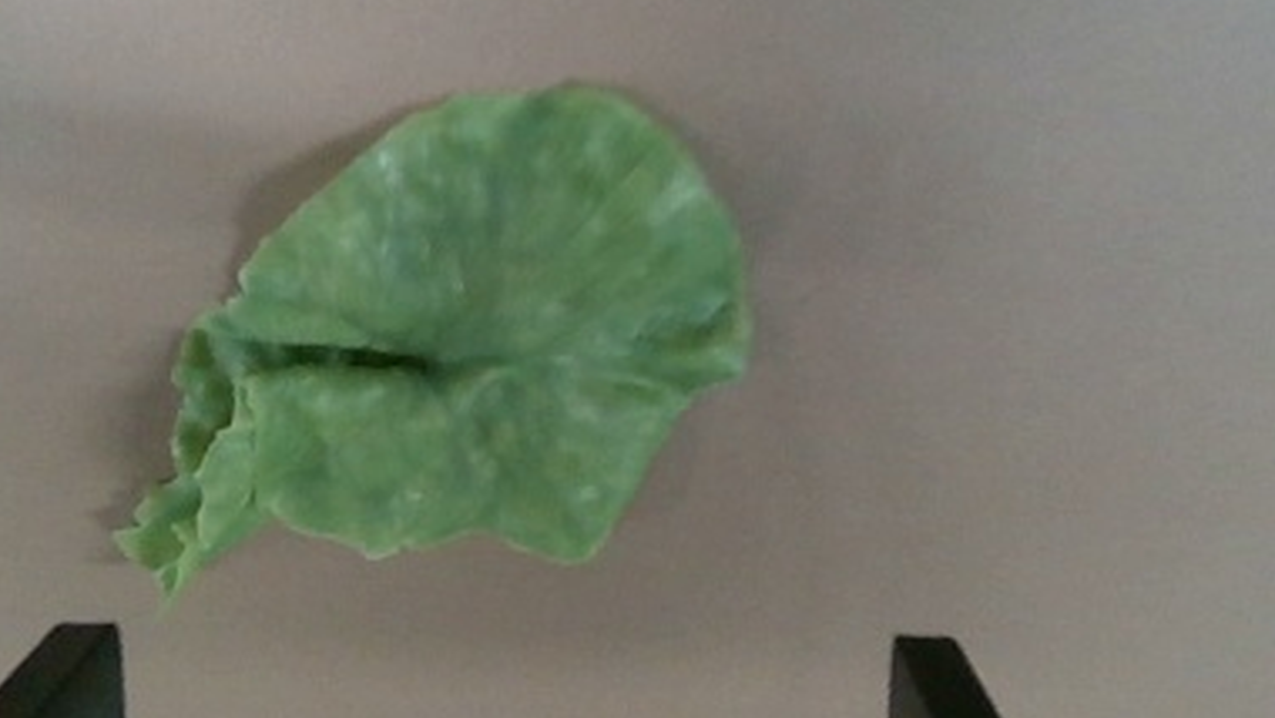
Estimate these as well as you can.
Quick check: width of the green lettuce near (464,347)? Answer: 12.4 cm
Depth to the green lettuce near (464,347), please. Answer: 28.4 cm
